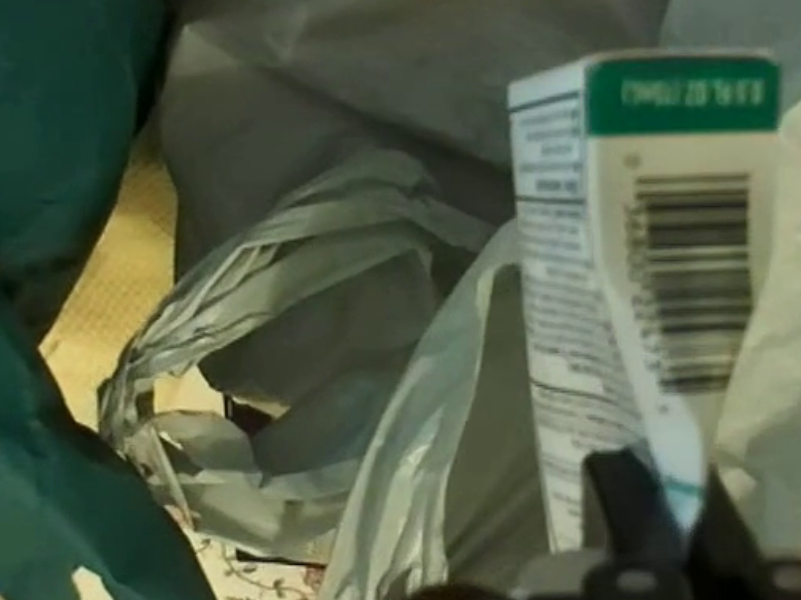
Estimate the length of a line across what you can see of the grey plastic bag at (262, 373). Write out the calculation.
Actual span ~ 13.0 cm
Edges: (188, 519), (377, 152)
Span in the image = sqrt((377 - 188)**2 + (519 - 152)**2) = 413 px
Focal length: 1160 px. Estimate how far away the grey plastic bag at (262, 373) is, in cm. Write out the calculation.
Depth = focal length * actual span / span in the image = 1160 * 13.0 / 413 = 36.5 cm
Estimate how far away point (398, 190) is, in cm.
36.7
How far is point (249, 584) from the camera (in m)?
0.734
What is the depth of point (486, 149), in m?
0.399
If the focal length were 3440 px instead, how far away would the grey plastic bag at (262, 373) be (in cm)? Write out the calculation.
Depth = focal length * actual span / span in the image = 3440 * 13.0 / 413 = 108.3 cm
